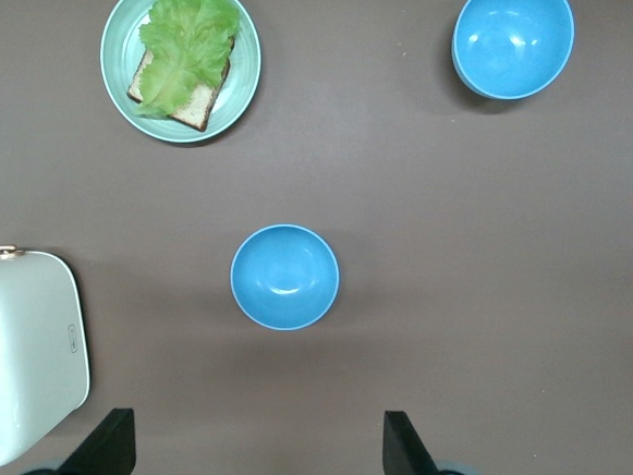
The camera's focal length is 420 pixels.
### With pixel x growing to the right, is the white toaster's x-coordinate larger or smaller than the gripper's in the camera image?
smaller

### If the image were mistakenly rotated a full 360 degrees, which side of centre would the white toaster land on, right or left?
left

